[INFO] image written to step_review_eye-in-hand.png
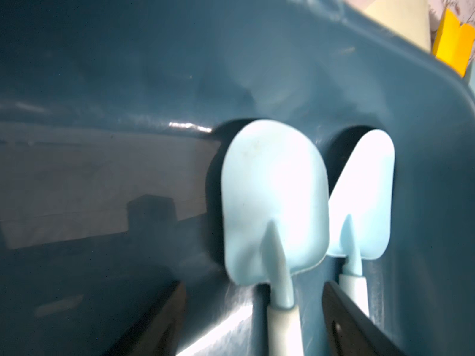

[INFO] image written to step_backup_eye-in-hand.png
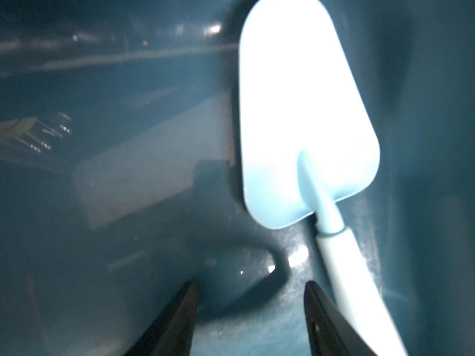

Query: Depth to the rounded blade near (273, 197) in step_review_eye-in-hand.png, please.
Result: roughly 119 millimeters
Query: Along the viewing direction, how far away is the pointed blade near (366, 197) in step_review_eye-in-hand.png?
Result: roughly 145 millimeters
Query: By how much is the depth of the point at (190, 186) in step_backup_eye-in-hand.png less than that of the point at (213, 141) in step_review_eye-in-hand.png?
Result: 21 millimeters
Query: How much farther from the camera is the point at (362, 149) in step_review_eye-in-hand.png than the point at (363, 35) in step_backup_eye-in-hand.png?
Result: 30 millimeters
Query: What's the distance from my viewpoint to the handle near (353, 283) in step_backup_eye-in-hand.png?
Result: roughly 92 millimeters
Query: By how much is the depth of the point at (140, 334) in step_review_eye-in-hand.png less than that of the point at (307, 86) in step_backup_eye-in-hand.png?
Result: 29 millimeters
